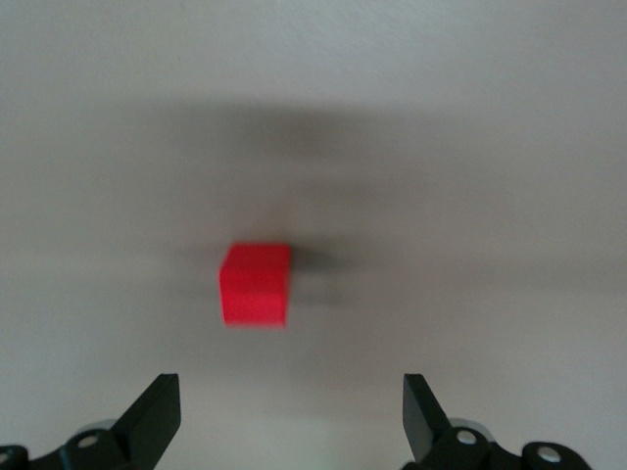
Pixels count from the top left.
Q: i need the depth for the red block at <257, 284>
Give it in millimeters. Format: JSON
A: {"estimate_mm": 276}
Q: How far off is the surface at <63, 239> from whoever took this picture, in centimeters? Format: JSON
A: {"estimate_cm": 31.6}
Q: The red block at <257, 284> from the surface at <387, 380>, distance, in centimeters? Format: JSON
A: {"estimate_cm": 18.9}
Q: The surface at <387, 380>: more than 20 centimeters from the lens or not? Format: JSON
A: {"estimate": true}
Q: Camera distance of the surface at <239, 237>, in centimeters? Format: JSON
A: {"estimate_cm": 31.3}
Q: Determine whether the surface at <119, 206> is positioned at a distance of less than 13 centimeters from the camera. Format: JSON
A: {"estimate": false}
